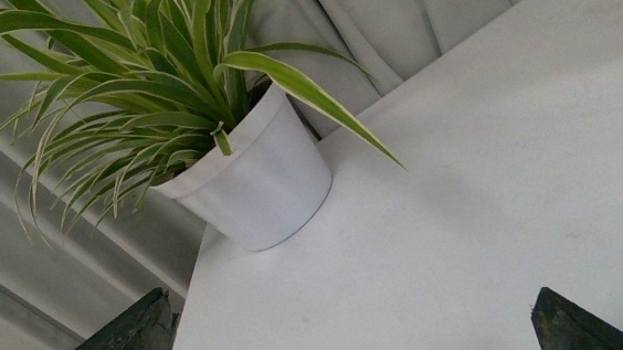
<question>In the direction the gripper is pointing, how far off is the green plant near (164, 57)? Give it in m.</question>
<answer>0.273 m.</answer>
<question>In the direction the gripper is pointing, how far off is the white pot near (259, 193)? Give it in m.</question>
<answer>0.307 m.</answer>
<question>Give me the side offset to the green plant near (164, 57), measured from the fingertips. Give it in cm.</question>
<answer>11.7 cm left.</answer>
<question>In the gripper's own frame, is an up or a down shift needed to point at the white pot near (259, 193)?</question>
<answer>Down.</answer>
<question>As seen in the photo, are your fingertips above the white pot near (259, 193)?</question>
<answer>No.</answer>
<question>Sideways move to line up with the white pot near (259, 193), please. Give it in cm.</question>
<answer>5.4 cm left.</answer>
